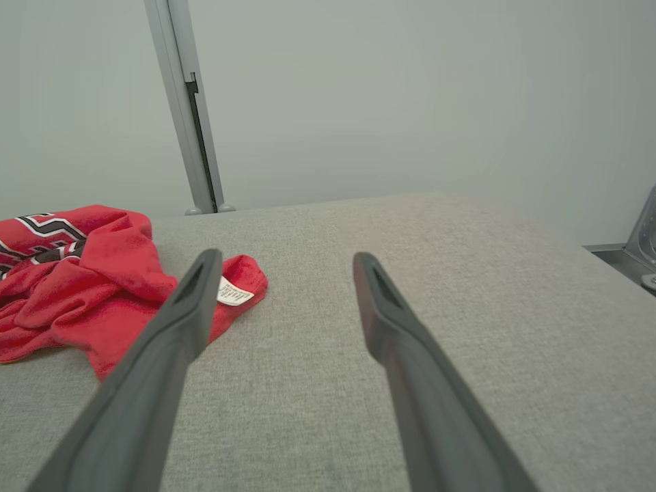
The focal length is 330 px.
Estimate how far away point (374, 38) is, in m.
0.56
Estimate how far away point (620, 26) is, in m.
0.55
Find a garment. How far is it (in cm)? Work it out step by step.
Pixel: (24, 284)
Edges: (16, 218), (16, 359)
Apparent size = 359 - 218 = 141 px
Physical size ≈ 9.9 cm
Distance = focal length · physical size / apparent size = 330 · 9.9 / 141 = 23.2 cm
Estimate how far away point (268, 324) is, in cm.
23.5
